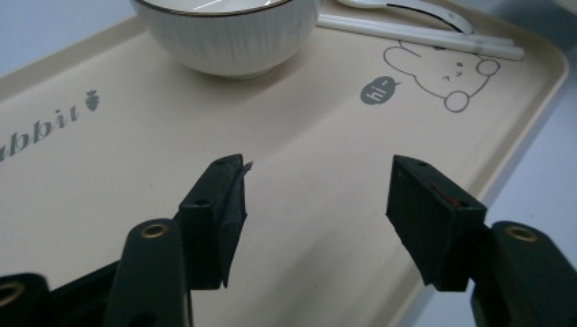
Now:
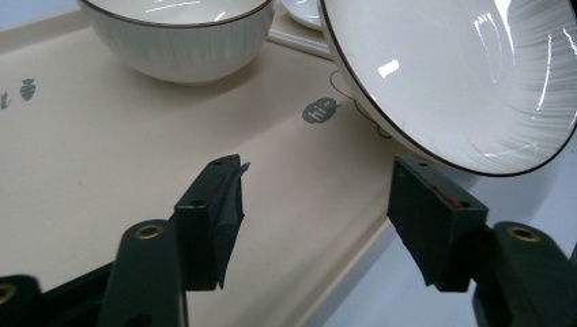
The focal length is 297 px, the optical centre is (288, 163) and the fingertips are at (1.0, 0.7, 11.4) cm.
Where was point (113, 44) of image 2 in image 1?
[170, 43]
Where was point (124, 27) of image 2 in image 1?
[182, 23]
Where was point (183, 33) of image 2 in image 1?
[239, 20]
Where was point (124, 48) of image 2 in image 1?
[181, 46]
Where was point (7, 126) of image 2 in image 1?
[78, 137]
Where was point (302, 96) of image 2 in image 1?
[357, 77]
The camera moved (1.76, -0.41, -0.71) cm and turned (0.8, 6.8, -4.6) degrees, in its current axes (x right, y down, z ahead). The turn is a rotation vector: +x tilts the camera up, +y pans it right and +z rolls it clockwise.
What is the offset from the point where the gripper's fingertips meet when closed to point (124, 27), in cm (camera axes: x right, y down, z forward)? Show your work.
Match in image 1: (182, 23)
Lens distortion: small
Corrected for the turn = (182, 23) rotated by (-0.8, -6.8, 4.6) degrees = (153, 12)
Parallax in x = 153 - 124 = 29 px
Pixels from centre = 153 - 288 = -135 px
Depth = (focal length · move right - pixels from centre · move ahead) / parallax = (297 · 1.76 - (-135) · (-0.71)) / 29 = (522.72 - 95.85) / 29 = 426.87 / 29 = 14.7 cm
Right of the camera = (x - centre x) · depth / focal length = (124 - 288) · 14.7 / 297 = -8.1 cm
Down from the camera = (y - centre y) · depth / focal length = (27 - 163) · 14.7 / 297 = -6.7 cm
From the fingertips = (right, down, depth) - fingertips = (-8.1, -6.7, 14.7) - (1.0, 0.7, 11.4) = (-9.1, -7.4, 3.3) cm
Between the fingers? no
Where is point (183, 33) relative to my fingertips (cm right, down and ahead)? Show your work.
Match in image 1: (239, 20)
Lens distortion: small
Corrected for the turn = (239, 20) rotated by (-0.8, -6.8, 4.6) degrees = (214, 17)
Parallax in x = 214 - 183 = 31 px
Pixels from centre = 214 - 288 = -74 px
Depth = (focal length · move right - pixels from centre · move ahead) / parallax = (297 · 1.76 - (-74) · (-0.71)) / 31 = (522.72 - 52.54) / 31 = 470.18 / 31 = 15.2 cm
Right of the camera = (x - centre x) · depth / focal length = (183 - 288) · 15.2 / 297 = -5.4 cm
Down from the camera = (y - centre y) · depth / focal length = (33 - 163) · 15.2 / 297 = -6.7 cm
From the fingertips = (right, down, depth) - fingertips = (-5.4, -6.7, 15.2) - (1.0, 0.7, 11.4) = (-6.4, -7.4, 3.8) cm
Between the fingers? no
